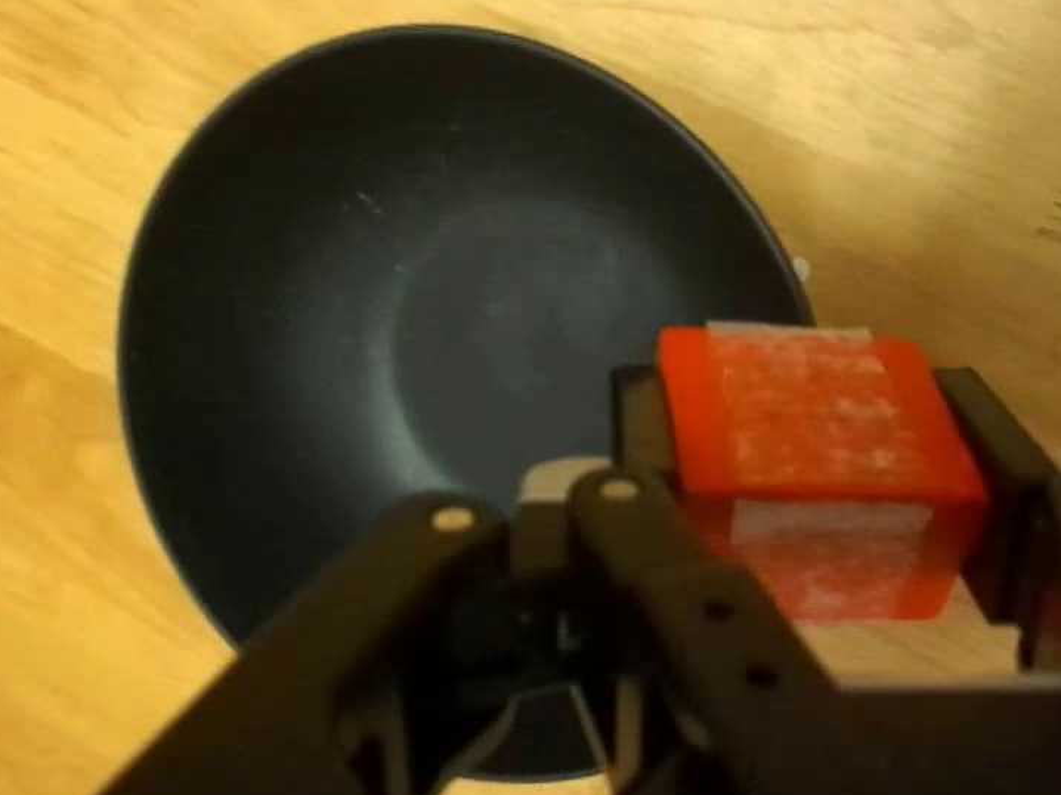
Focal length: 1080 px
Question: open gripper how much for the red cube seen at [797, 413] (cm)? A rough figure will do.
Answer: Best guess: 4 centimeters.

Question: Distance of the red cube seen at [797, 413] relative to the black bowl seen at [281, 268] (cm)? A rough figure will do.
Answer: approx 18 centimeters

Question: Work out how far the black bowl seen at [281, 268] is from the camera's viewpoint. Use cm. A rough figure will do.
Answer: 29 centimeters from the camera.

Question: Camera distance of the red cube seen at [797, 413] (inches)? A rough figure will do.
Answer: About 6 inches.

